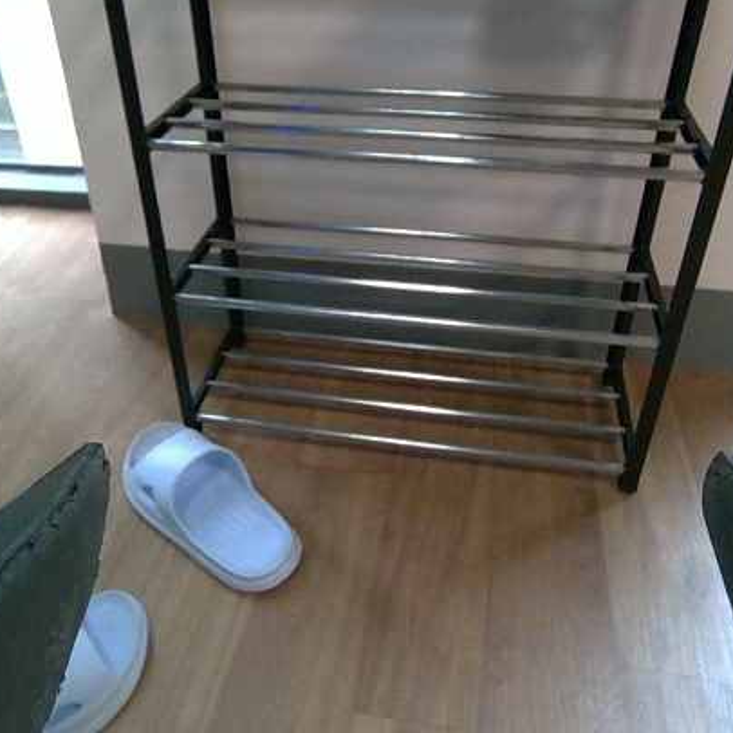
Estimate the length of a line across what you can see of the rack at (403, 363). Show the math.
Actual span ~ 48.6 cm
Edges: (138, 178), (726, 178)
Apparent span = 726 - 138 = 588 px
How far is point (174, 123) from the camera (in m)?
0.660
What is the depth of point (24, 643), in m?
0.077
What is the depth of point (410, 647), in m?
0.639
